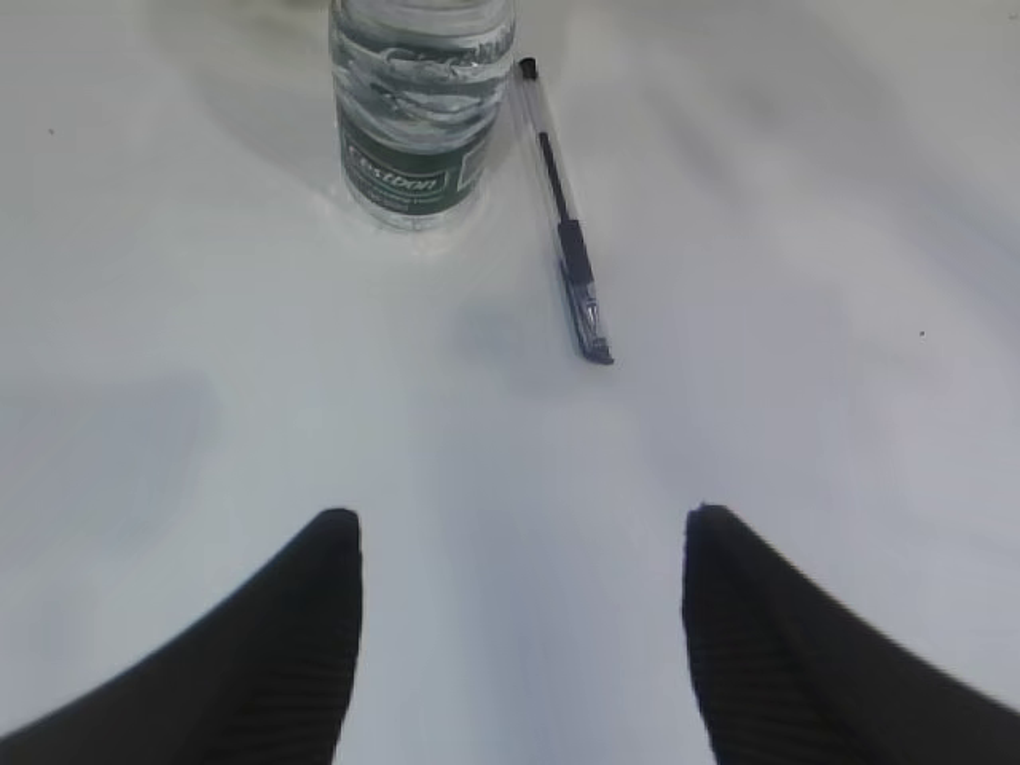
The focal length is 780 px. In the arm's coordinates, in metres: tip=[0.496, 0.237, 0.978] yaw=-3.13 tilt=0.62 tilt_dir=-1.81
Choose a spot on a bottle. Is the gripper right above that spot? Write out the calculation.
Bottle: pixel (419, 64)
Where the gripper would land: (428, 549)
Offset right in the picture ≈ -0.016 m
Offset up in the picture ≈ 0.142 m
Picture right, in the arm's axes = (cos(yaw), sin(yaw)) = (cos(-3.13), sin(-3.13)) = (-1.000, -0.012)
Picture up, in the arm's axes = (-sin(yaw), cos(yaw)) = (0.012, -1.000)
Move = offset right · picture right + offset up · picture up = -0.016 · (-1.000, -0.012) + 0.142 · (0.012, -1.000) = (0.018, -0.142) m
Target = tip + move = (0.496, 0.237) + (0.018, -0.142) = (0.514, 0.095) m
Distance to move = √(0.018² + (-0.142)²) = 0.143 m
Lined up (within 0.02 m)? 0.143 ≥ 0.02, so no
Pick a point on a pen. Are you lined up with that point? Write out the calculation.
Pen: pixel (576, 266)
Where the gripper would land: (428, 549)
Offset right in the picture ≈ 0.060 m
Offset up in the picture ≈ 0.123 m
Picture right, in the arm's axes = (cos(yaw), sin(yaw)) = (cos(-3.13), sin(-3.13)) = (-1.000, -0.012)
Picture up, in the arm's axes = (-sin(yaw), cos(yaw)) = (0.012, -1.000)
Move = offset right · picture right + offset up · picture up = 0.060 · (-1.000, -0.012) + 0.123 · (0.012, -1.000) = (-0.059, -0.124) m
Target = tip + move = (0.496, 0.237) + (-0.059, -0.124) = (0.437, 0.113) m
Distance to move = √((-0.059)² + (-0.124)²) = 0.137 m
Lined up (within 0.02 m)? 0.137 ≥ 0.02, so no
